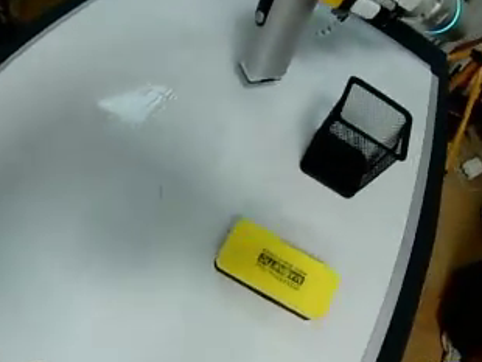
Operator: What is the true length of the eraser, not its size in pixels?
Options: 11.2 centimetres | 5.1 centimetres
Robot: 11.2 centimetres
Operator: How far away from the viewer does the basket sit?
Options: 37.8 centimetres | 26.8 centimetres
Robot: 26.8 centimetres
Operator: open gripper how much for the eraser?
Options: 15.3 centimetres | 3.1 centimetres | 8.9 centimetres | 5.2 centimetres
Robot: 5.2 centimetres
